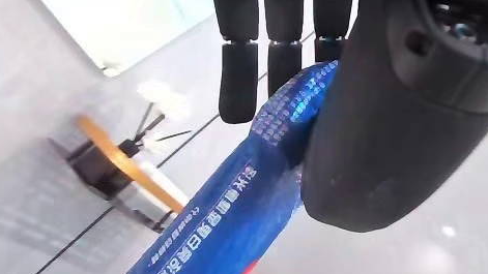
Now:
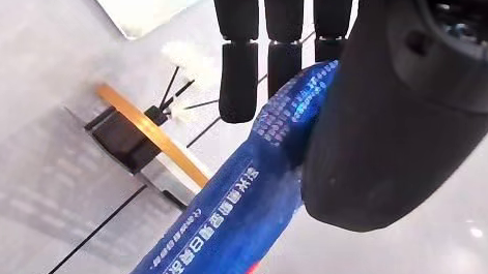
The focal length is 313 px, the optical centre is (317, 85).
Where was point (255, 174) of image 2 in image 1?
on the gripper
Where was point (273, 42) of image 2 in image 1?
on the gripper
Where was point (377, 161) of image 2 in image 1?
on the gripper
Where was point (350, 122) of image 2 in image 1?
on the gripper
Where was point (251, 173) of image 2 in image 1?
on the gripper
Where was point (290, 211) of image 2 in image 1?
on the gripper
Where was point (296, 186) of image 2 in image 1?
on the gripper
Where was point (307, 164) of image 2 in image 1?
on the gripper
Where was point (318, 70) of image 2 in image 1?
on the gripper
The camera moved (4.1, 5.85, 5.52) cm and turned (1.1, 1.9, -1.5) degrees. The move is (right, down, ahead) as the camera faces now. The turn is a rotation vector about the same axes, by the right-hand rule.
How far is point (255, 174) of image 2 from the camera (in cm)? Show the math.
In image 1: it moves with the camera, so can't triangulate
Depth ~ 6.7 cm
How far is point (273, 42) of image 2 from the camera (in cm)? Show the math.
In image 1: it moves with the camera, so can't triangulate
Depth ~ 5.8 cm
